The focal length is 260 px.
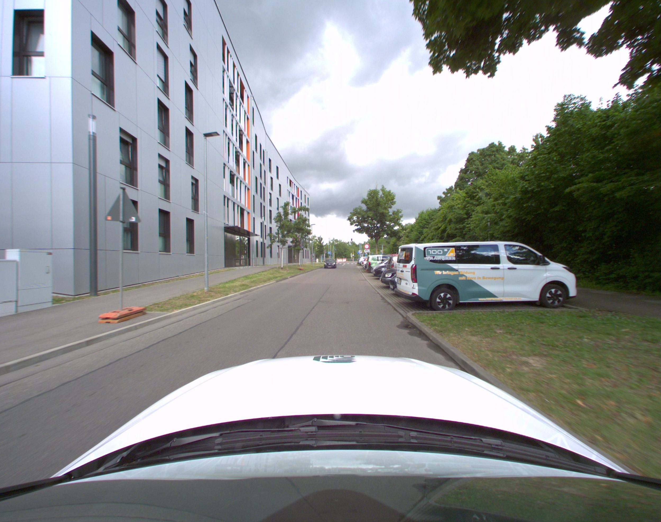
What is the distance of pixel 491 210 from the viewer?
16.7 metres

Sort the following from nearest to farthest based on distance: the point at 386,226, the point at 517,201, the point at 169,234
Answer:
the point at 517,201 < the point at 169,234 < the point at 386,226

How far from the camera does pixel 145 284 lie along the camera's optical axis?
11.6 m

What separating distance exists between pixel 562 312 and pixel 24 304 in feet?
44.8

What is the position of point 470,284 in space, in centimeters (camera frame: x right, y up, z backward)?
(390, -65, -716)

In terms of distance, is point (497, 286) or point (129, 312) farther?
point (497, 286)

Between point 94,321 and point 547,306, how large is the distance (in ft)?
37.4

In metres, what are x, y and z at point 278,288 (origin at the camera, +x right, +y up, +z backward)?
(-2.56, -1.35, -12.60)

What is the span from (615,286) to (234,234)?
1015 inches

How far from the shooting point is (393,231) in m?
27.0

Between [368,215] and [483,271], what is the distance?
2005 centimetres

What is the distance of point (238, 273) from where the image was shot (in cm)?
1778

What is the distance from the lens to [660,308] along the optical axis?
6491 millimetres

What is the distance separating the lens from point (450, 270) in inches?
282

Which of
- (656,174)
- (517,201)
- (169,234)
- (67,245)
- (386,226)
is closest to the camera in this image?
(656,174)

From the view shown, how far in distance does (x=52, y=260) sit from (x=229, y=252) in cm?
1653

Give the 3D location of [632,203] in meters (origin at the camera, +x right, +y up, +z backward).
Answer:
(11.17, 2.11, -9.45)

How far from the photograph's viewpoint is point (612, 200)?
868 centimetres

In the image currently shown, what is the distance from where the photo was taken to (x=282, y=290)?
465 inches

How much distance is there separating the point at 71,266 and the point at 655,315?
16.3 metres

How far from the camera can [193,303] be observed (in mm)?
8200

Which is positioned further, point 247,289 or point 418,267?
point 247,289
